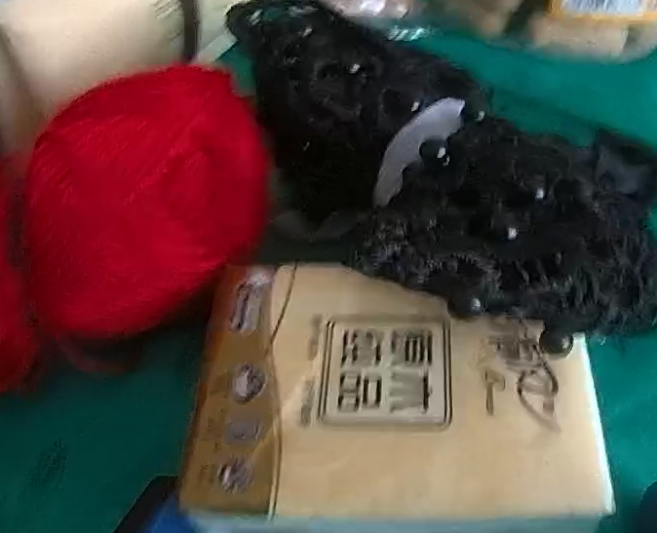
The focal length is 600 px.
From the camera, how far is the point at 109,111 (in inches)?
4.58

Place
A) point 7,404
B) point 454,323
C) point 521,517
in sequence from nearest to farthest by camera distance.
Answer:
point 521,517 < point 454,323 < point 7,404

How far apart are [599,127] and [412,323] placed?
11.3cm

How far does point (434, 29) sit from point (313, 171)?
0.12 m

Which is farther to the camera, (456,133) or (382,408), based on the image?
(456,133)

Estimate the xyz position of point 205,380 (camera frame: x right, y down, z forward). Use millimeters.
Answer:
(-23, 20, 107)

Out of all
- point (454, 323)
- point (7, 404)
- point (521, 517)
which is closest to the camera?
point (521, 517)

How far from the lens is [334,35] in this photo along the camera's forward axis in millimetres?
132

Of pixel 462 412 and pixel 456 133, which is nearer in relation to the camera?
pixel 462 412

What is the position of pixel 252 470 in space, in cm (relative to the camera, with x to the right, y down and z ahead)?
(-1.3, 3.3, 9.4)

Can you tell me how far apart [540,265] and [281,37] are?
0.08 metres

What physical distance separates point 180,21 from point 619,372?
6.22 inches

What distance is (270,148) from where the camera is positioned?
13.4 centimetres

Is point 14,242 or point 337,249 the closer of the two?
point 14,242

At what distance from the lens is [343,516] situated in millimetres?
88

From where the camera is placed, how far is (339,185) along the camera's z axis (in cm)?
13.4

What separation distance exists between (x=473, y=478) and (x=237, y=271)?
0.06 meters

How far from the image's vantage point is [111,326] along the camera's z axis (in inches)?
4.90

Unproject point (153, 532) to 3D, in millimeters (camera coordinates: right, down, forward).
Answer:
(-30, 43, 89)

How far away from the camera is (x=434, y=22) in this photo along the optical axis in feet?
0.74

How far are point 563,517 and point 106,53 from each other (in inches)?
6.33

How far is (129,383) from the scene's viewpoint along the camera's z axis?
0.14 meters

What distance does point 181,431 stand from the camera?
128mm
